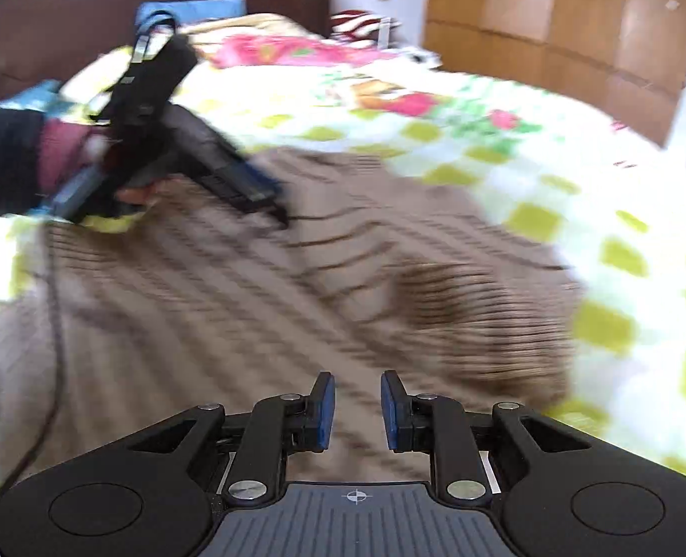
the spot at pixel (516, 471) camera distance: 6.2 centimeters.
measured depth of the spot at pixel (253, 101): 69.2 centimeters.
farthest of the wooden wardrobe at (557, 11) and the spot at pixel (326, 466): The wooden wardrobe at (557, 11).
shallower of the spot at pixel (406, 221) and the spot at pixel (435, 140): The spot at pixel (406, 221).
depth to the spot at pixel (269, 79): 73.0 centimeters.
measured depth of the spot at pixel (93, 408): 18.3 centimeters.
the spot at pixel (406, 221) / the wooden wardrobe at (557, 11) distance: 207.9 centimeters.
